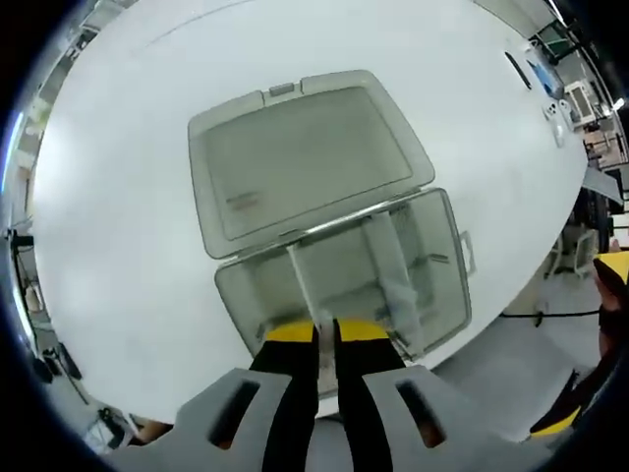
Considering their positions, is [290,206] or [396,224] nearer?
[290,206]

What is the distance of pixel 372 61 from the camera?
171 millimetres

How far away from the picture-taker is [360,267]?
16.6cm

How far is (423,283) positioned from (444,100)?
0.207m

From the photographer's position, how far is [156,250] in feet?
0.478

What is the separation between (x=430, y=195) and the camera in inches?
5.25

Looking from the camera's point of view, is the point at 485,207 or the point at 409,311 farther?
the point at 485,207

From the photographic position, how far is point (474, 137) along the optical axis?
0.606 feet

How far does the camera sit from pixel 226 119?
0.137 m

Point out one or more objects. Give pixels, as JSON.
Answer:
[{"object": "divider", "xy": [303, 286]}]

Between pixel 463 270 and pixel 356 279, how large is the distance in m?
0.087

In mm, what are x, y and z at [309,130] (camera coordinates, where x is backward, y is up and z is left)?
(-147, 75, 11)

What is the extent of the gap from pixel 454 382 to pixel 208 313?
29.2 centimetres

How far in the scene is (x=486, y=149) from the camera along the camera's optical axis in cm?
18.7

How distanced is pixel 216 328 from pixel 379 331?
0.145 metres

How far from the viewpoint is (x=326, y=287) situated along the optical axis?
16.3 centimetres

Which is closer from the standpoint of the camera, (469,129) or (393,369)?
(393,369)

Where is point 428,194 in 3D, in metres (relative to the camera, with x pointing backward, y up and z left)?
(-0.132, 0.024, -0.074)
